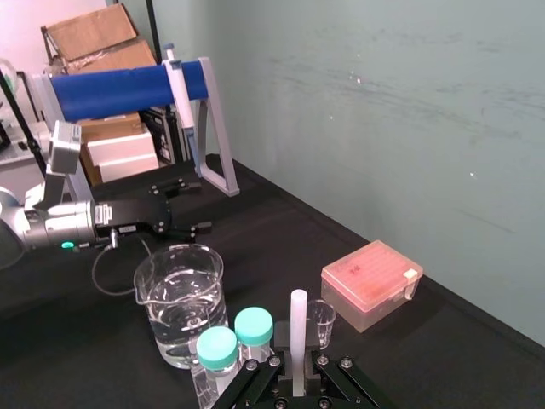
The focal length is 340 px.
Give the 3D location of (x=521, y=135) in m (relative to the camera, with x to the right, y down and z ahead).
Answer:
(0.443, -0.134, 0.599)

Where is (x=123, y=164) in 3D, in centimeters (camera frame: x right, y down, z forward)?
(-79.2, -23.5, 174.1)

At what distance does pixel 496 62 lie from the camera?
592 millimetres

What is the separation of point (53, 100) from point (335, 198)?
785 mm

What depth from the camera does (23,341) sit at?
431mm

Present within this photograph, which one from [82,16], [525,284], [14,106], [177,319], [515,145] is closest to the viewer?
[177,319]

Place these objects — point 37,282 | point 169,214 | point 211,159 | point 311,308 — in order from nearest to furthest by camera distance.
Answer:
1. point 311,308
2. point 169,214
3. point 37,282
4. point 211,159

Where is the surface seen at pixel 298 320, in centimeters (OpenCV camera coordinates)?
(1.0, 4.9, 14.9)

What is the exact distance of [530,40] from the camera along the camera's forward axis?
1.787 feet

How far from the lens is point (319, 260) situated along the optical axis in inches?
22.06

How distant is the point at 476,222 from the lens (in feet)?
2.375

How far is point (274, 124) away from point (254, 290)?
0.813 meters

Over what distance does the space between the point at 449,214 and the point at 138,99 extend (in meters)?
0.698

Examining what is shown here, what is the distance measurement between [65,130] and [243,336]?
272mm

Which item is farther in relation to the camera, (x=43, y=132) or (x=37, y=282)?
(x=43, y=132)

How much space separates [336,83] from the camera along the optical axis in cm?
90.0

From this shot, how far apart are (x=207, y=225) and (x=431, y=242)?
611mm

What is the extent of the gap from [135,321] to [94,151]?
147.4cm

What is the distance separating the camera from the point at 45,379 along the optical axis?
0.386 meters

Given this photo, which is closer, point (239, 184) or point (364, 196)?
point (239, 184)

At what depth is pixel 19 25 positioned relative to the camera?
2.099 meters

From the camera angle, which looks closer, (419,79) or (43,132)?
(419,79)

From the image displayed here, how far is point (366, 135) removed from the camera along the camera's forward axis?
2.892ft
